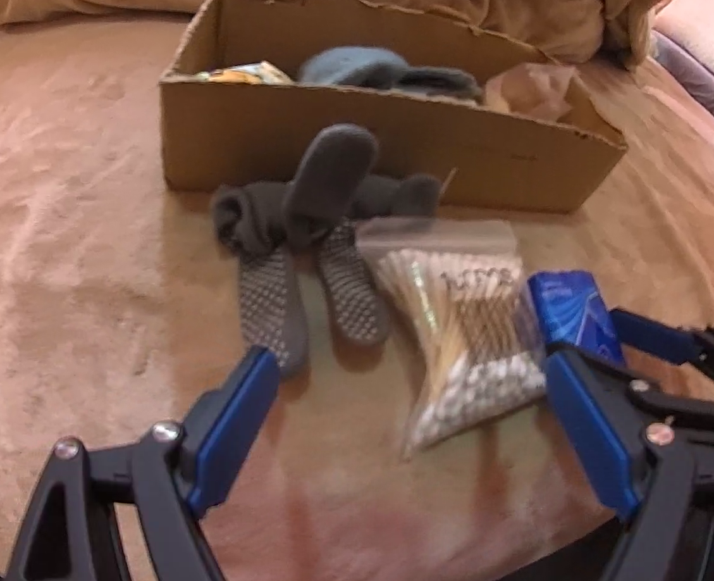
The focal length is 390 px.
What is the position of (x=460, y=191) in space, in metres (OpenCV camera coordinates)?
(0.056, -0.054, 0.202)

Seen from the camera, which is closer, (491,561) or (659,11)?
(491,561)

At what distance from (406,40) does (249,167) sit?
15.3cm

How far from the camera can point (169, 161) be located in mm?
161

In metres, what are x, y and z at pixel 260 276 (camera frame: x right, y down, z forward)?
(-0.039, -0.005, 0.155)

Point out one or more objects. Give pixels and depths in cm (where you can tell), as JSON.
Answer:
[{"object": "blue Vinda tissue pack", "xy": [568, 316], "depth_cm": 15.9}, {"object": "cardboard box", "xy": [386, 152]}, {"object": "cartoon tissue pack", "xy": [248, 72]}]

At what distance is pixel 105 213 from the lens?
6.33 inches

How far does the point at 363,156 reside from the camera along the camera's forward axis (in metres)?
0.129

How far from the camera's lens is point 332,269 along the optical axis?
0.504ft

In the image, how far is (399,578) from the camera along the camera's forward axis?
0.413ft

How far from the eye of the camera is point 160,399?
133 millimetres

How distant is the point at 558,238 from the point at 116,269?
24.3 cm

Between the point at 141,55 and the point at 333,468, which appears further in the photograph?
the point at 141,55

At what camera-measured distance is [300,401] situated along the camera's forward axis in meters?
0.146

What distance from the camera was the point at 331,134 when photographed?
11.9cm

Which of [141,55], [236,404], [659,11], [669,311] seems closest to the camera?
[236,404]

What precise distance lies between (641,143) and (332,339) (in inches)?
17.20

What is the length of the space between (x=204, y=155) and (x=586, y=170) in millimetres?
208
